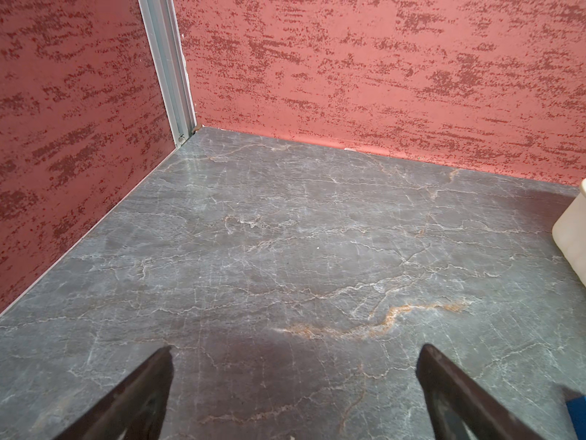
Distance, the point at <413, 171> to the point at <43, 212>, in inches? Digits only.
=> 19
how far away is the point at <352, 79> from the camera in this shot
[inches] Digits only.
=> 15
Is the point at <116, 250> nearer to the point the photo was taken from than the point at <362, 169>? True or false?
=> true
